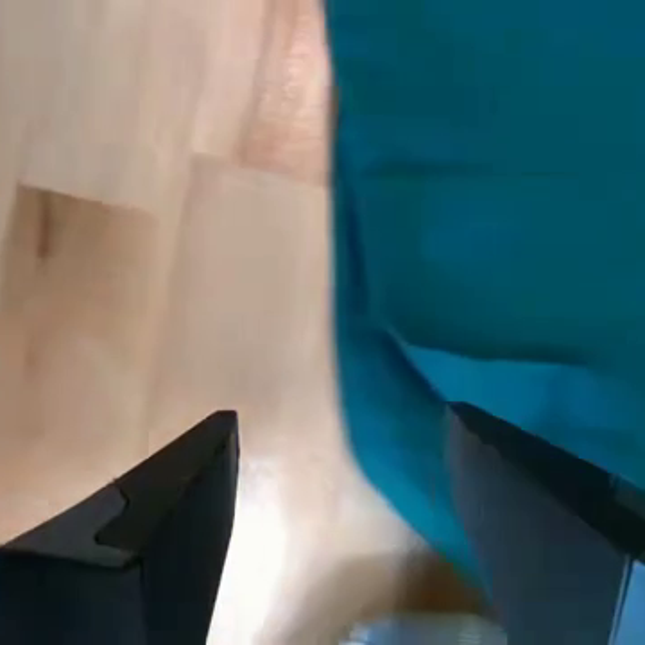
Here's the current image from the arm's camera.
### how much distance between gripper fingers and the teal cloth seen at (x=581, y=137)
Report lengths in millimeters.
Around 164 mm

